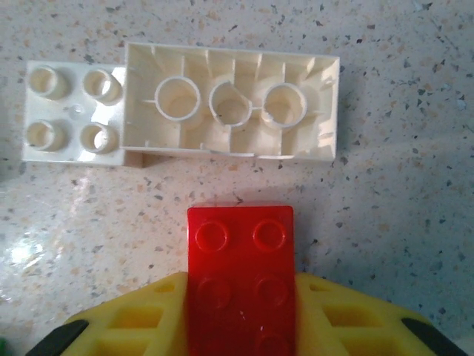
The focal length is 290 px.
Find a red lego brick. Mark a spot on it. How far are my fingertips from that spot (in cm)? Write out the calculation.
Where the fingertips would meet: pixel (242, 288), depth ≈ 9.3 cm
Red lego brick: pixel (241, 281), depth ≈ 8.3 cm
Forward = object depth − fingertip depth = 8.3 − 9.3 = -1.0 cm
Right of the fingertips ≈ -0.1 cm
Down from the fingertips ≈ -0.6 cm
Total distance = √(forward² + right² + down²) = √((-1.0)² + (-0.1)² + (-0.6)²) = 1.2 cm
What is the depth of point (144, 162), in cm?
10.7
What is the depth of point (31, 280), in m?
0.106
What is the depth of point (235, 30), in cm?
10.8
